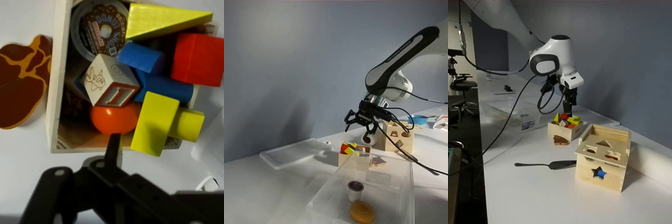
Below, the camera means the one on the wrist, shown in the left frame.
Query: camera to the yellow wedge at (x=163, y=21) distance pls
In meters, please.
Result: 0.162 m from the camera.
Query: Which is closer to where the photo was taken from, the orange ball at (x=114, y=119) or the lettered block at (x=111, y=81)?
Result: The lettered block is in front.
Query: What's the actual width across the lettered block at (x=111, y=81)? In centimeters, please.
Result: It's about 4.1 cm across.
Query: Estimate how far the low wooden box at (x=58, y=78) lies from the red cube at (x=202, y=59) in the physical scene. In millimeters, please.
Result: Best guess: 110 mm.
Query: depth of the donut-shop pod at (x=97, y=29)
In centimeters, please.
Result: Close to 17.1 cm.
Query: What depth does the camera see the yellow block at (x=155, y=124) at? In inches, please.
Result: The camera is 7.8 in from the yellow block at (x=155, y=124).
